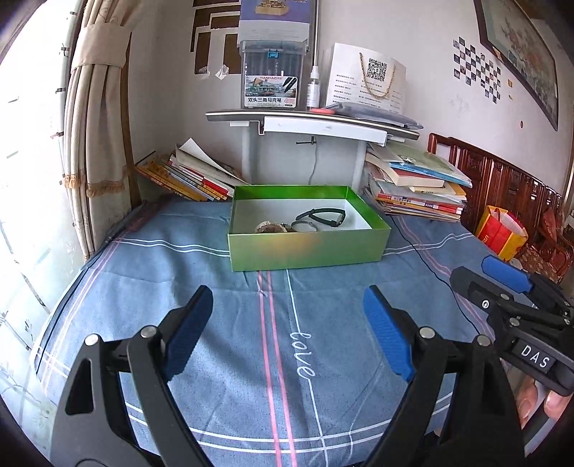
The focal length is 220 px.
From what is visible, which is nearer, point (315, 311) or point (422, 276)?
point (315, 311)

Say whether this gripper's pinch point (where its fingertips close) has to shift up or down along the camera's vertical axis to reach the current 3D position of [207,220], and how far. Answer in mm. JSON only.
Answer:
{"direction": "up", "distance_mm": 53}

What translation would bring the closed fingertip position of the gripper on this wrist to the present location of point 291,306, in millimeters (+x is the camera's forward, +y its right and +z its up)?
(169, 8, -76)

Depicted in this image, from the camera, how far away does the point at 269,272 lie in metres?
0.35

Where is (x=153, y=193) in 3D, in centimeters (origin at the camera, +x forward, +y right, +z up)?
(55.8, -38.9, 10.0)

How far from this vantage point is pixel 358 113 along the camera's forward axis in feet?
1.38

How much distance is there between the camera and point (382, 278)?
353 mm

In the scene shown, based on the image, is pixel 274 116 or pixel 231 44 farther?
pixel 231 44

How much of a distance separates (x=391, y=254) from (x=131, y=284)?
19.21 inches

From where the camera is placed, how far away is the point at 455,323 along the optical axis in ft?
0.83

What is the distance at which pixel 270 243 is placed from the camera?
1.084ft

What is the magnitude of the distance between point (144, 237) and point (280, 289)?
320 millimetres

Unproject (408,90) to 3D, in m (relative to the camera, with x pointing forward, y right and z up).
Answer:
(0.578, 0.430, 0.484)

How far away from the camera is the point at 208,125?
1.962ft

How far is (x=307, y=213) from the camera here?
1.630ft

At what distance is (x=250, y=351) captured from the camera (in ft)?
0.76

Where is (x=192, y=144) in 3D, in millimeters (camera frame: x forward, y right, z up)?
(456, -218, 193)

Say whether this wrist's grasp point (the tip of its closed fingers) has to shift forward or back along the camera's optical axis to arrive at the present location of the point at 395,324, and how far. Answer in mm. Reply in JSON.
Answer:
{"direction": "back", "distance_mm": 53}

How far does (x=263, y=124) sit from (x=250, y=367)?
0.39 m

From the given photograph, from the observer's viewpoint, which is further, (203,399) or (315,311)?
(315,311)

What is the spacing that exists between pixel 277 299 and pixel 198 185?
1.247 feet

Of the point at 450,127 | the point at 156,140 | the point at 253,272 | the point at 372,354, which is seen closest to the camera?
the point at 372,354

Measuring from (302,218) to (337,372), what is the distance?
1.150 ft

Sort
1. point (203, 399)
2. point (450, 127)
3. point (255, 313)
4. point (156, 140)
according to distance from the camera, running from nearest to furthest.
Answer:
point (203, 399)
point (255, 313)
point (156, 140)
point (450, 127)

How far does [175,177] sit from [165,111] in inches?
9.80

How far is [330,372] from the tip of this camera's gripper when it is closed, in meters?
0.16

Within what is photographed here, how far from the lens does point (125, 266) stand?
32.6 cm
